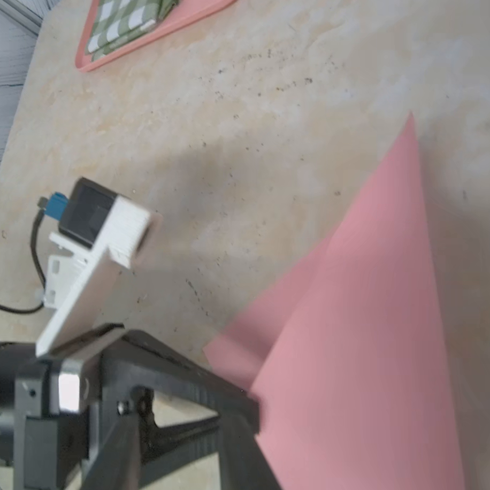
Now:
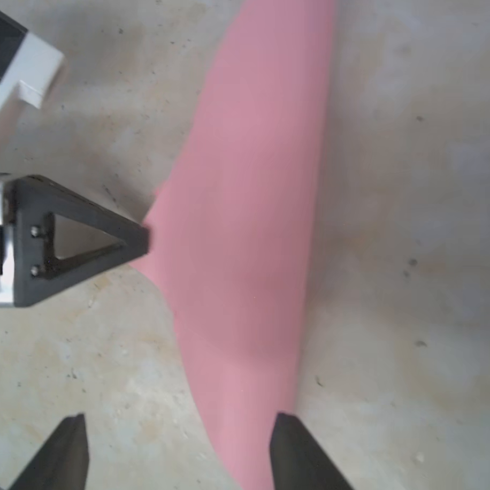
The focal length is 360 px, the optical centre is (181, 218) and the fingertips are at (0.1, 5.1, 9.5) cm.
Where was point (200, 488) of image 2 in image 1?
out of view
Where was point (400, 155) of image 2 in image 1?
out of view
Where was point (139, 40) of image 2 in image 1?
[219, 149]
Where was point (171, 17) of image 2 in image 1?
[246, 127]
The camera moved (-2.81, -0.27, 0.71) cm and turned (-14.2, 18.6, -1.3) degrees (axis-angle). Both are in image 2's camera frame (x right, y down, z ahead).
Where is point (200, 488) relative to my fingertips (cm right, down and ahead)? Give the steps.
Match in image 1: out of view, so can't triangulate
Estimated depth ≈ 21.2 cm
Right of the camera ≈ 1.1 cm
Down from the camera ≈ 14.8 cm
Offset = (right, down, depth) − fingertips = (1.1, 14.8, 21.2) − (0.1, 5.1, 9.5) = (1.0, 9.7, 11.7) cm
Between the fingers? no
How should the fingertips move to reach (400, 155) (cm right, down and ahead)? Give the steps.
Match in image 1: out of view, so can't triangulate
Estimated depth ≈ 18.6 cm
Right of the camera ≈ 11.3 cm
Down from the camera ≈ -3.0 cm
Offset = (right, down, depth) − fingertips = (11.3, -3.0, 18.6) − (0.1, 5.1, 9.5) = (11.2, -8.1, 9.1) cm
Between the fingers? no
